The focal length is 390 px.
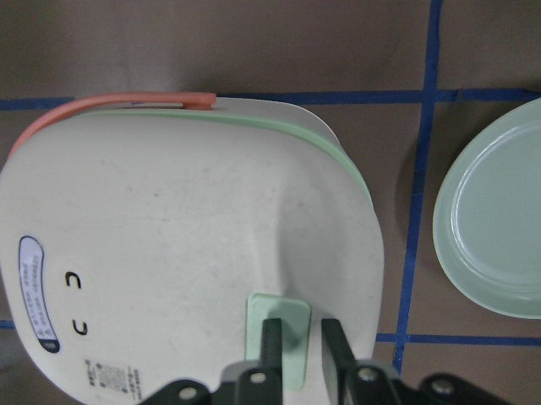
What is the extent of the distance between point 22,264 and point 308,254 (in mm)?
134

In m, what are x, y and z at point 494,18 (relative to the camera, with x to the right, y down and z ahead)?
(0.170, -0.140, 0.298)

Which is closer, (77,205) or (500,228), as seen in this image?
(77,205)

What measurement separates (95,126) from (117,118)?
0.010 m

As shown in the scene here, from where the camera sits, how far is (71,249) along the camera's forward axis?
6.87 inches

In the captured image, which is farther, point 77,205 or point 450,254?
point 450,254

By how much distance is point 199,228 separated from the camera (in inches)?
6.33

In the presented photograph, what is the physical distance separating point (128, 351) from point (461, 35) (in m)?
0.317

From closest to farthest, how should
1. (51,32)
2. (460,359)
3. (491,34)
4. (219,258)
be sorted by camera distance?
(219,258) → (491,34) → (51,32) → (460,359)

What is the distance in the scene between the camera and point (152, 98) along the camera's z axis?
0.204 meters

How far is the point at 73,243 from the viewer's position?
174mm

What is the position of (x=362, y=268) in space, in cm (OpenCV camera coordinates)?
(3.8, 2.8, 16.7)

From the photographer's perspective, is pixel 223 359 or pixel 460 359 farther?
pixel 460 359

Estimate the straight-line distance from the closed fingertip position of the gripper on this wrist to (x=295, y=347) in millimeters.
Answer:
6

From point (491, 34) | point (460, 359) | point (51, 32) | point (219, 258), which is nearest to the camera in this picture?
point (219, 258)

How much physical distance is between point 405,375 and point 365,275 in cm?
30.7

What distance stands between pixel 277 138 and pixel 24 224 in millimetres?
122

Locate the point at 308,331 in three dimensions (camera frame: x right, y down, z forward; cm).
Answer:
(1.5, 5.4, 16.4)

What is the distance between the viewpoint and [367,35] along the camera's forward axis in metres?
0.309

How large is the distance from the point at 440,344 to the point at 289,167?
336 mm

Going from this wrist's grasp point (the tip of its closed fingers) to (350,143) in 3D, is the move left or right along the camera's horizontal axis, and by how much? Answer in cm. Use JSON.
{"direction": "right", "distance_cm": 5.5}

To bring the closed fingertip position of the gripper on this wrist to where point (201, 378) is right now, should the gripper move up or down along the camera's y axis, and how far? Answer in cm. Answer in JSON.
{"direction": "down", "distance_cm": 2.5}

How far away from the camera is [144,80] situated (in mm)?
335

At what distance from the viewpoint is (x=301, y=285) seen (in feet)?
0.527

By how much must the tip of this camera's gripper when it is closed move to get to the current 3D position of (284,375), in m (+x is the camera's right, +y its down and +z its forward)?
(-0.007, 0.016, 0.008)

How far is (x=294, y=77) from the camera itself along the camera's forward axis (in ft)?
1.064

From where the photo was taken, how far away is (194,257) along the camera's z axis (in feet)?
0.539
